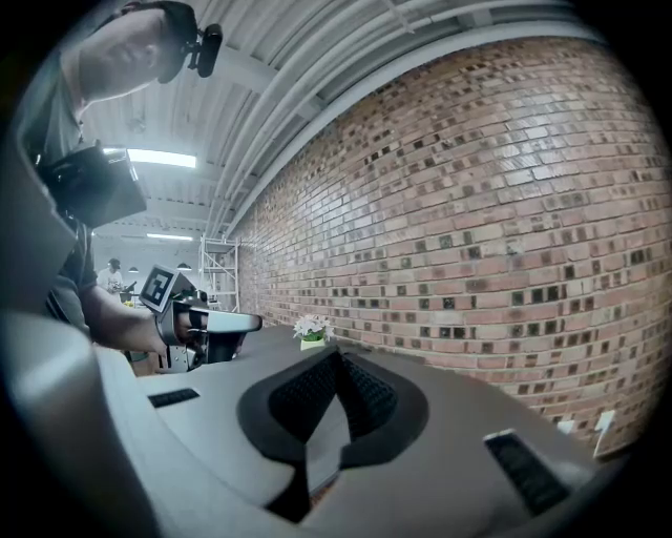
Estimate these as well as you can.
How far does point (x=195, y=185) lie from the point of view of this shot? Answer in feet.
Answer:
7.2 feet
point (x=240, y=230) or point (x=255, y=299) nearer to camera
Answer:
point (x=255, y=299)
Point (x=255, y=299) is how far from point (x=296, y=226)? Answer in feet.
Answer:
4.1 feet
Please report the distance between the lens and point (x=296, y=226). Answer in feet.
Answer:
4.2 feet
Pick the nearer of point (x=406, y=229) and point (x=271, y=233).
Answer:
point (x=406, y=229)
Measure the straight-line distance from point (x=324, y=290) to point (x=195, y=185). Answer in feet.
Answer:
10.7 feet
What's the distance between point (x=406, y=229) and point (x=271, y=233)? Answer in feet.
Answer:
4.6 feet
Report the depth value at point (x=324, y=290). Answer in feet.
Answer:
3.3 feet
